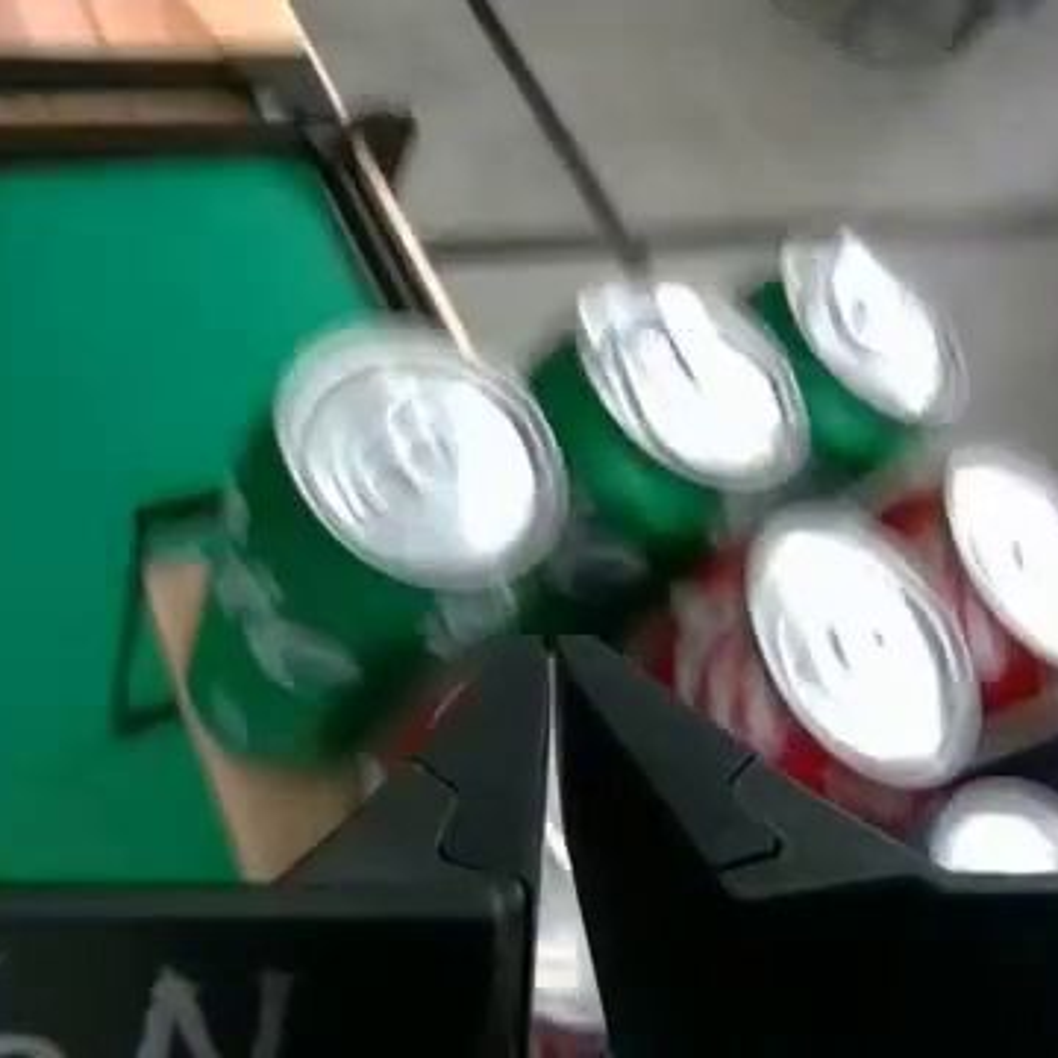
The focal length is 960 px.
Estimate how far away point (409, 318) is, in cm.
54.8
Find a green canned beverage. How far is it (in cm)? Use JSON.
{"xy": [395, 501], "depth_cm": 17.3}
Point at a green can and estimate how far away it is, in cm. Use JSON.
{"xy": [865, 336], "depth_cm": 23.9}
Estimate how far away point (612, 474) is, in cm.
20.3
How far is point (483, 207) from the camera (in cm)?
189.5
